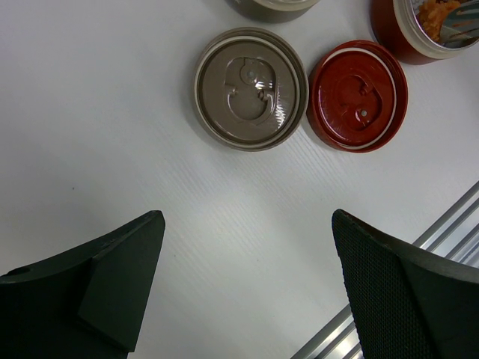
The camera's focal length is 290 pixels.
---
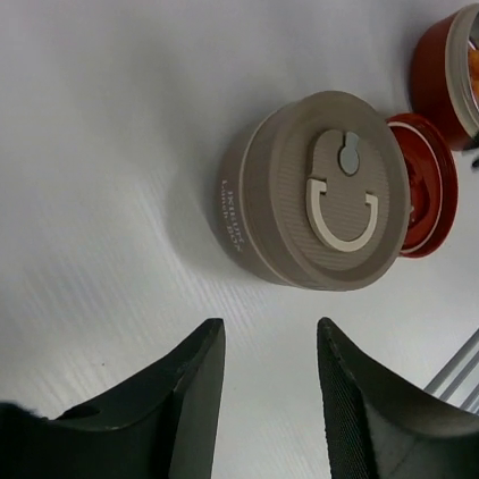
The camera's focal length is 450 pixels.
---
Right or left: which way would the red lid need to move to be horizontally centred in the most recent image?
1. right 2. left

2. left

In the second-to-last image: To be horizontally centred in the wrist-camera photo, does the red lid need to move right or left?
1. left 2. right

1. left

